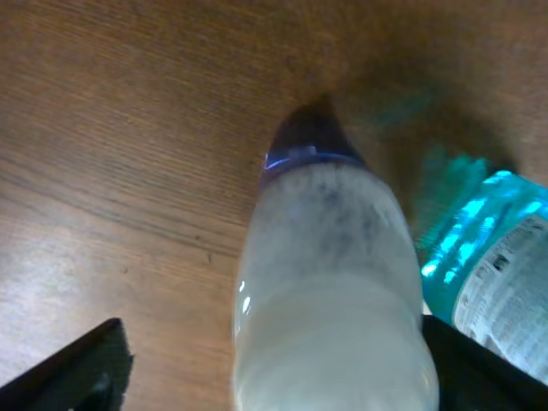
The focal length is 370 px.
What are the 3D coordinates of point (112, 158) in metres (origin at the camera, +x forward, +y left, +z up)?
(0.192, 0.084, 0.025)

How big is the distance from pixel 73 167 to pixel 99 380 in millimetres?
145

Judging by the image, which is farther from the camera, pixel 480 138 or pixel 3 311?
pixel 3 311

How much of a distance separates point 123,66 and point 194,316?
143 millimetres

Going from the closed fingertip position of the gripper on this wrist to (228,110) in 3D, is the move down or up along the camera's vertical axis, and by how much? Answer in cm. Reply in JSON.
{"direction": "up", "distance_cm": 8.0}

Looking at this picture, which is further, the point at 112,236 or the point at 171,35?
the point at 112,236

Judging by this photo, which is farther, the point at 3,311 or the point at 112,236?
the point at 3,311

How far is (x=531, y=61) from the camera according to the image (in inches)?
6.48

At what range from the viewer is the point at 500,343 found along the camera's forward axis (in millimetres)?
125

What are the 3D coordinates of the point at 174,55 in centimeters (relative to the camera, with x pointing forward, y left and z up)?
(17.3, 4.7, 7.0)

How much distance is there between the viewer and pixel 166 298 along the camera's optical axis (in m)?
0.219

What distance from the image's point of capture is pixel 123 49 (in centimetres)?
17.3

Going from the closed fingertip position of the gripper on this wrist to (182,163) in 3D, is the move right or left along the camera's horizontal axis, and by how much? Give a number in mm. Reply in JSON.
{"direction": "left", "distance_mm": 47}

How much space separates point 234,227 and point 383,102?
0.098m

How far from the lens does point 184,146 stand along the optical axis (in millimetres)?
187

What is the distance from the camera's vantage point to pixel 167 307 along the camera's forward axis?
222mm

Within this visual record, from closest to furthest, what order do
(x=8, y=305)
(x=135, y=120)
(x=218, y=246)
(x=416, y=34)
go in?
(x=416, y=34) < (x=135, y=120) < (x=218, y=246) < (x=8, y=305)

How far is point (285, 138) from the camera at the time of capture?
180 mm

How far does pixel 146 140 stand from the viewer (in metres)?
0.188

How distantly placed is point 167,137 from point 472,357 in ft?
0.528

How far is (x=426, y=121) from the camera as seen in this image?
17.6 centimetres

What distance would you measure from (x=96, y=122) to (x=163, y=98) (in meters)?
0.038

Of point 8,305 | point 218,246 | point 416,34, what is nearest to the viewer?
point 416,34

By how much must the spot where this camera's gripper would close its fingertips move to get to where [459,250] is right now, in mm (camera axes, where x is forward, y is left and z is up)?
(69, -83, 14)

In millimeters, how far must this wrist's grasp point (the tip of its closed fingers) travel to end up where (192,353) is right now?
158

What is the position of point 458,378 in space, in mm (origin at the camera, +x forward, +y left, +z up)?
(73, -37, -35)

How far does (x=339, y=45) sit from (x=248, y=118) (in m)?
0.054
